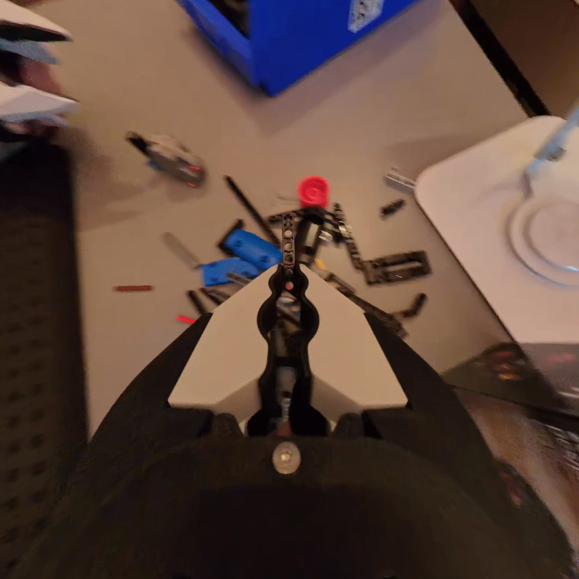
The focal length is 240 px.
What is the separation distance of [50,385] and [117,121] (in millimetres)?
317

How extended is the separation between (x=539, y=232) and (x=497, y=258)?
0.125ft

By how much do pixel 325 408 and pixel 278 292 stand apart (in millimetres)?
64

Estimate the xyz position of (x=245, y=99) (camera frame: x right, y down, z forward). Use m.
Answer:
(-0.054, -0.231, 0.296)

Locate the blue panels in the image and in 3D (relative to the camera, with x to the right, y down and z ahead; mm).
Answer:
(247, 254), at (-40, -34, 234)

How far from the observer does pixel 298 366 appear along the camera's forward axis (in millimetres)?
214

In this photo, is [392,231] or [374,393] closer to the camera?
[374,393]

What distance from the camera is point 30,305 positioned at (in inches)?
9.52

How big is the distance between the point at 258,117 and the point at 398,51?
0.592ft

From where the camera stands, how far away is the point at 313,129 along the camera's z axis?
0.900ft

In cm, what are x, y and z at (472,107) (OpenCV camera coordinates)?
(19.3, -19.2, 25.7)

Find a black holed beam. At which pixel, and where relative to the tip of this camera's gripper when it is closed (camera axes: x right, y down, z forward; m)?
(288, 241), offset (-0.001, -0.015, -0.004)

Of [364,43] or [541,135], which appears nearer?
[541,135]

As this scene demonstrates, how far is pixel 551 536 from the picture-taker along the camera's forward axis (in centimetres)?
12.5

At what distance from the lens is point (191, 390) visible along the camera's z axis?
0.217ft

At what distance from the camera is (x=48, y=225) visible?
26.4cm

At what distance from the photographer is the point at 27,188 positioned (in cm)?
27.8

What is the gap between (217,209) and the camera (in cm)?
26.6

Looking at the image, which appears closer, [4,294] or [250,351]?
[250,351]
